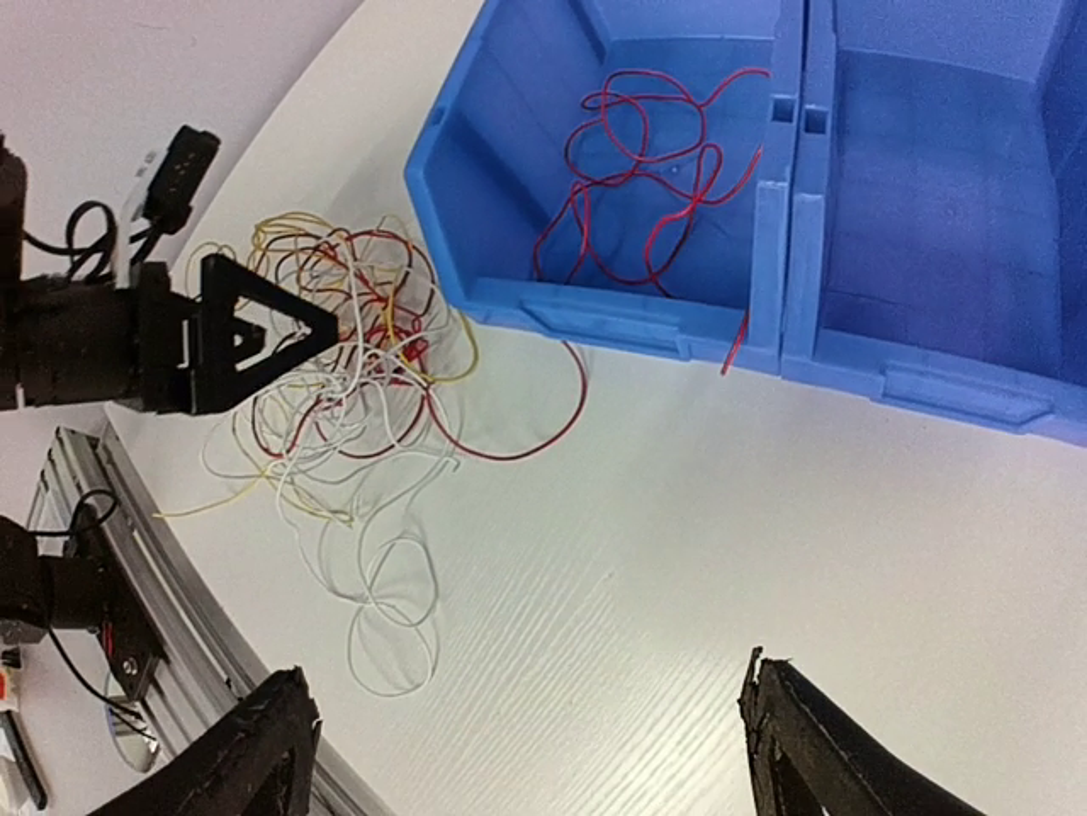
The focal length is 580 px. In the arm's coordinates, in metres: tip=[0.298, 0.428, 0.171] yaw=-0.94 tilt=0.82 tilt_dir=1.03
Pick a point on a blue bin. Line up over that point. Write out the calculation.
Blue bin: pixel (488, 177)
Going straight down, the gripper lands at: (678, 620)
Gap right in the picture ≈ -0.060 m
Gap up in the picture ≈ 0.201 m
Picture right, in the arm's axes = (cos(yaw), sin(yaw)) = (cos(-0.94), sin(-0.94)) = (0.590, -0.808)
Picture up, in the arm's axes = (-sin(yaw), cos(yaw)) = (0.808, 0.590)
Move = gap right × picture right + gap up × picture up = -0.060 × (0.590, -0.808) + 0.201 × (0.808, 0.590) = (0.127, 0.167) m
New position = tip + move = (0.298, 0.428) + (0.127, 0.167) = (0.425, 0.595) m
Length of the move = √(0.127² + 0.167²) = 0.210 m
Already lined up (within 0.02 m)? 0.210 ≥ 0.02, so no
